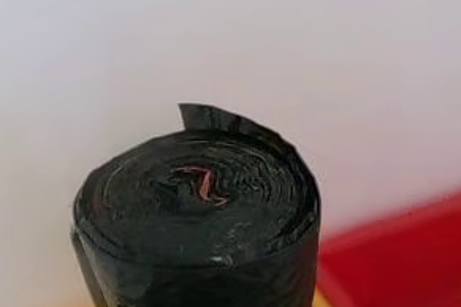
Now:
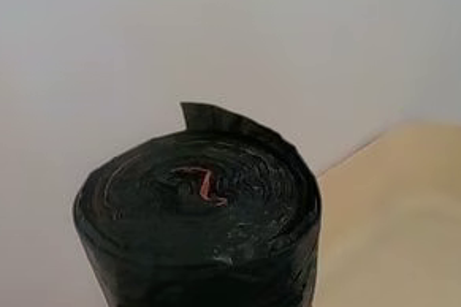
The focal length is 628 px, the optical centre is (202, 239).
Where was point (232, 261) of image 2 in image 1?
moved
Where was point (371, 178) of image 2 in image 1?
out of view
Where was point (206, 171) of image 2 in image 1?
moved
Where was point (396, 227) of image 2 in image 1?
out of view
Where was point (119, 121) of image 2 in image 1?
out of view
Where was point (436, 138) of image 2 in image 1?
out of view
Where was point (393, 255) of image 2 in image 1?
out of view
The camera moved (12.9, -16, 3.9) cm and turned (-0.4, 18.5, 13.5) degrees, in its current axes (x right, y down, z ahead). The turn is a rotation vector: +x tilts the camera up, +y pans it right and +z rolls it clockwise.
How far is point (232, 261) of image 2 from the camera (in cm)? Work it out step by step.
Match in image 1: it moved, so can't triangulate
Depth: about 10.9 cm
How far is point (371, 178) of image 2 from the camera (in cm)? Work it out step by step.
Match in image 1: out of view, so can't triangulate
Depth: about 54.3 cm
